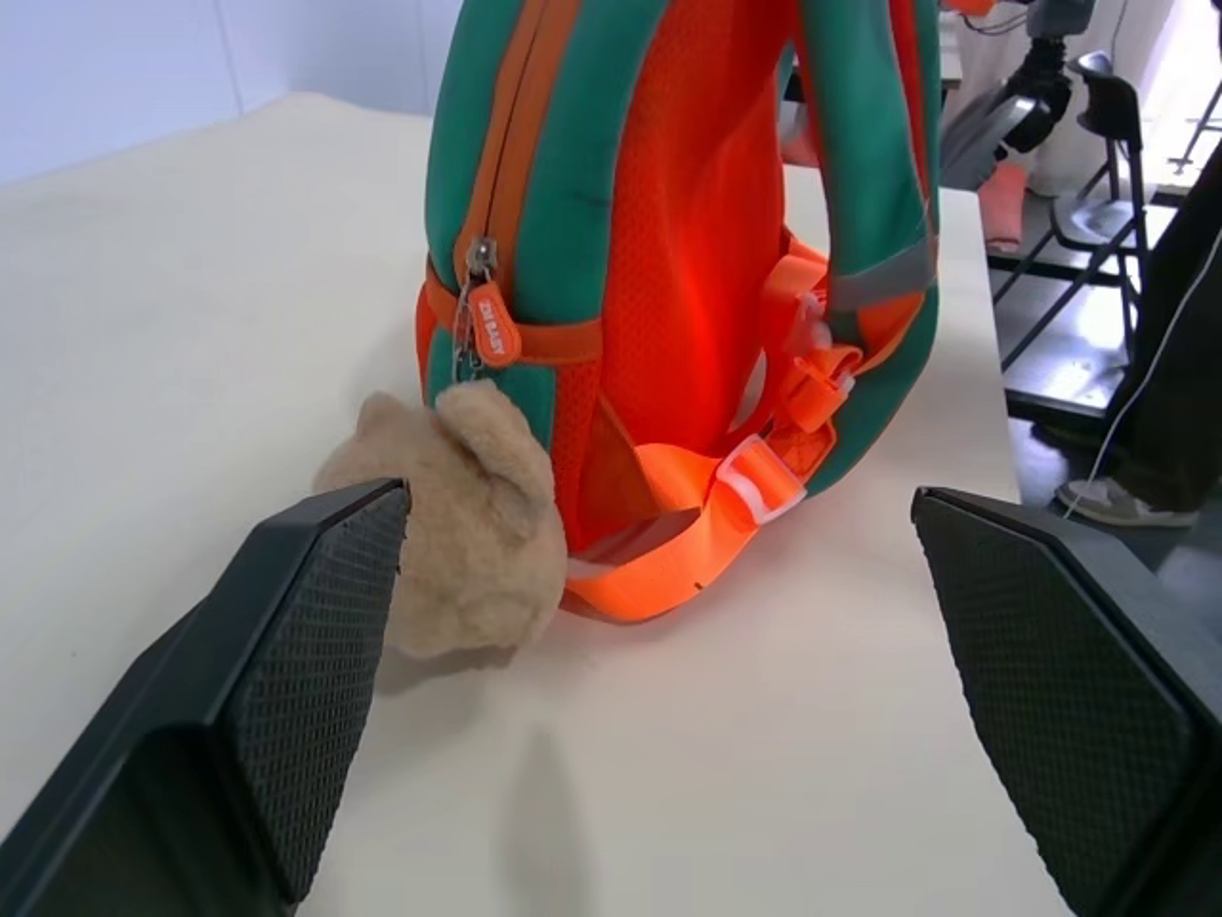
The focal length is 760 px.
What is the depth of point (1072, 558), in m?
0.071
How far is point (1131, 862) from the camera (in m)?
0.063
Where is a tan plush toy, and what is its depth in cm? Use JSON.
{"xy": [482, 564], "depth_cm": 18.3}
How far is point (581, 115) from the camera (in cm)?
17.0
